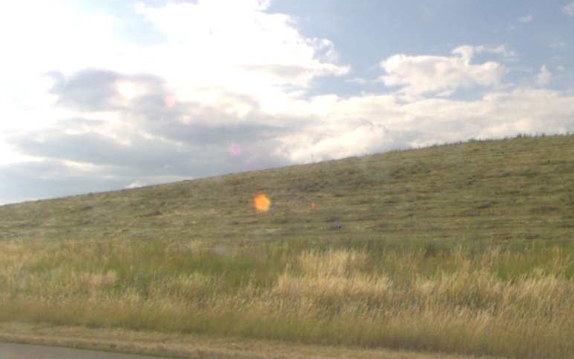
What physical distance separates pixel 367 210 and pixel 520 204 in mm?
9611

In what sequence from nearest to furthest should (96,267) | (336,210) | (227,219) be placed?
(96,267) → (336,210) → (227,219)

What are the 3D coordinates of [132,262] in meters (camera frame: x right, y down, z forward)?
(-6.43, 3.41, 31.91)

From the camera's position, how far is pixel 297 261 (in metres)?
28.1

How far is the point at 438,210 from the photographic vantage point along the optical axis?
4046 cm

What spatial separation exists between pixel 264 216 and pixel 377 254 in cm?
2021

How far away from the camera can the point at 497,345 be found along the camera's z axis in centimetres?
1235

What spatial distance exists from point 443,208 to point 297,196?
20253 millimetres

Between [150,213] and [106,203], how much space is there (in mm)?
18289

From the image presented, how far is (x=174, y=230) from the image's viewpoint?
159 ft

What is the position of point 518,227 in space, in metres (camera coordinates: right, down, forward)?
(10.60, 2.03, 32.17)

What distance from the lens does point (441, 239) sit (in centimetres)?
3183

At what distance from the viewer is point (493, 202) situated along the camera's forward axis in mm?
39412

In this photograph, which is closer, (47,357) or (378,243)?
(47,357)

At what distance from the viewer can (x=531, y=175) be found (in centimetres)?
5135

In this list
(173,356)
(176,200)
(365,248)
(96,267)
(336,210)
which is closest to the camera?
(173,356)

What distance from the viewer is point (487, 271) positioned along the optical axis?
70.3 feet

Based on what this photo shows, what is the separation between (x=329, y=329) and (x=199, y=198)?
53.2m

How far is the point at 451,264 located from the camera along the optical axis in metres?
21.8

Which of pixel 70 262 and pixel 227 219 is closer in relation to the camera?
pixel 70 262

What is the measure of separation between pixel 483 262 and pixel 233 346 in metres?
9.66

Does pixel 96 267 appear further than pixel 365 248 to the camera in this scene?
Yes

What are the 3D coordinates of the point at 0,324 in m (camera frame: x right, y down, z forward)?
(-7.65, 3.83, 20.76)
